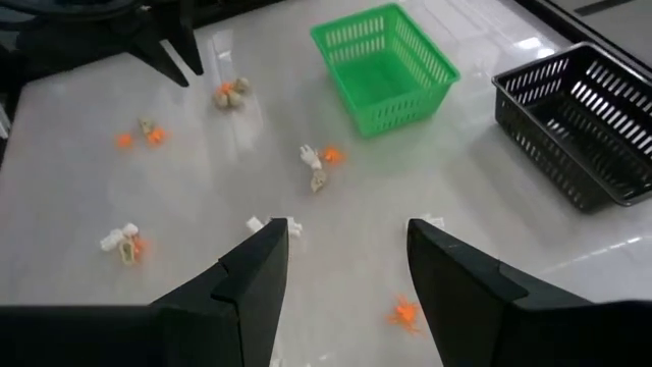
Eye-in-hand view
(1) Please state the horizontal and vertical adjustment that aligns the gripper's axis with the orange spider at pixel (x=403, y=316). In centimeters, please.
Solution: Move 5.4 cm to the right and 13.8 cm down.
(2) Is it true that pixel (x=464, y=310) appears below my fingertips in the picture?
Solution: Yes.
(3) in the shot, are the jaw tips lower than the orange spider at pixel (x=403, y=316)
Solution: No.
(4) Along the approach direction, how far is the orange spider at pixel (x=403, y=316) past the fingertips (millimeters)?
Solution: Still 114 mm.
